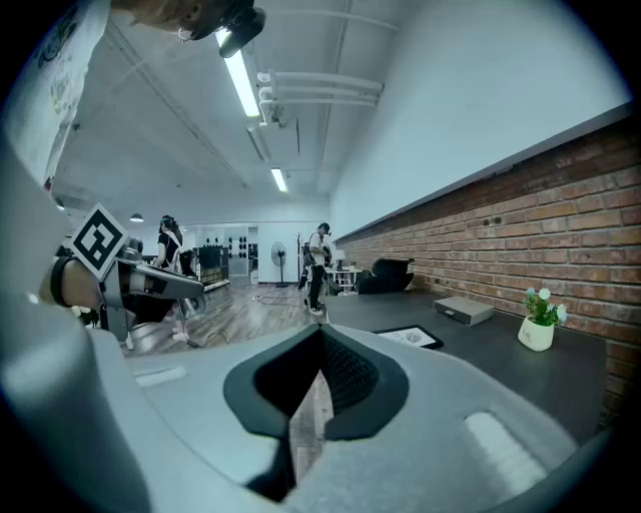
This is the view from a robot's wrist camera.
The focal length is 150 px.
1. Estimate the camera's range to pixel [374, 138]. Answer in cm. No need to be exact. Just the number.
151
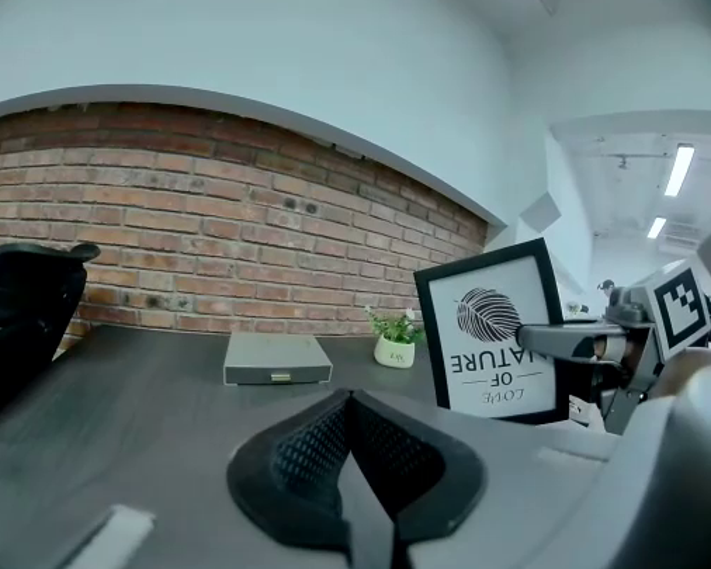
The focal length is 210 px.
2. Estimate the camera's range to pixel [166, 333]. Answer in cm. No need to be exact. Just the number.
48
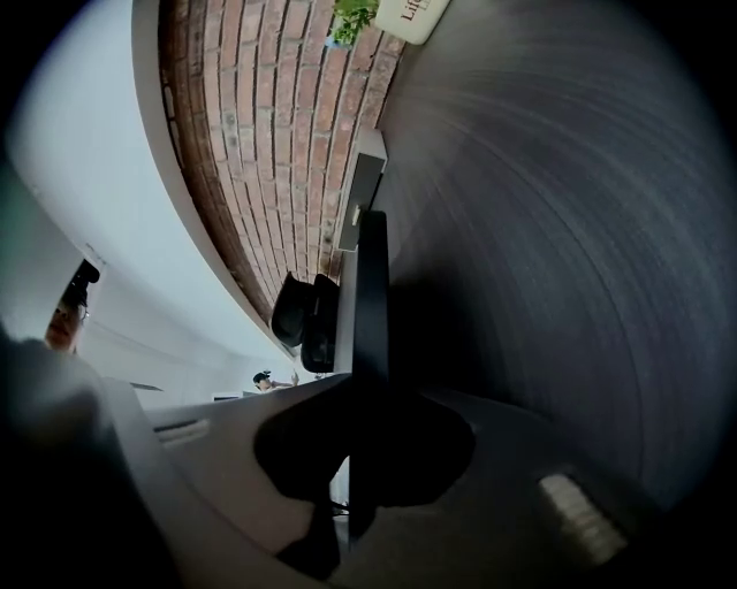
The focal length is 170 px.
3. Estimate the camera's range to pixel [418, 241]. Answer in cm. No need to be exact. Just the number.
12
